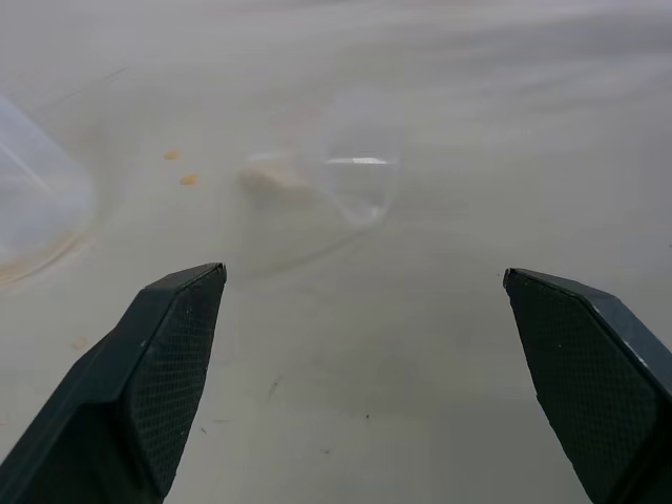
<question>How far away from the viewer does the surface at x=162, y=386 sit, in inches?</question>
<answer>Roughly 2.6 in.</answer>
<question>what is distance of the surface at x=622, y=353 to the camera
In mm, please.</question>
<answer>Roughly 62 mm.</answer>
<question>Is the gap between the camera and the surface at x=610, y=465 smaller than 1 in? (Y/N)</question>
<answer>N</answer>
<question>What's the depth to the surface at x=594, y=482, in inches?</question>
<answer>The surface at x=594, y=482 sits about 2.7 in away.</answer>
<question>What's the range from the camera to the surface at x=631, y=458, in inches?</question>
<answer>I'd estimate 2.4 in.</answer>
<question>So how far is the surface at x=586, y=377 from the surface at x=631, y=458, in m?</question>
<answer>The distance is about 0.013 m.</answer>
